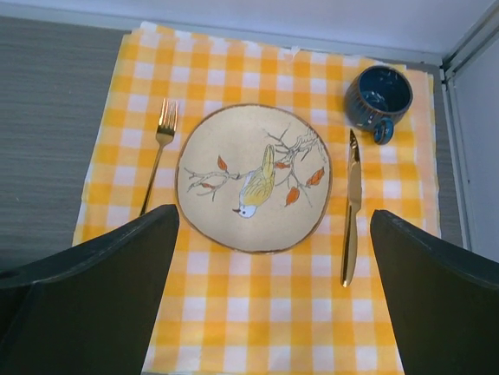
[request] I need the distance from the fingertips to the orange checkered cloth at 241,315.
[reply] 28.6cm
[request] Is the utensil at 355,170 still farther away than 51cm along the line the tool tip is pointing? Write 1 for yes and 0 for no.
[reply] 0
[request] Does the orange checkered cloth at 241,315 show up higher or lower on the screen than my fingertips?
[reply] lower
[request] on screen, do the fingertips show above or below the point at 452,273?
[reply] above
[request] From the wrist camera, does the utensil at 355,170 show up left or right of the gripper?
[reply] right
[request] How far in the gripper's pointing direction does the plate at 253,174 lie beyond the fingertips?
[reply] 20.4cm
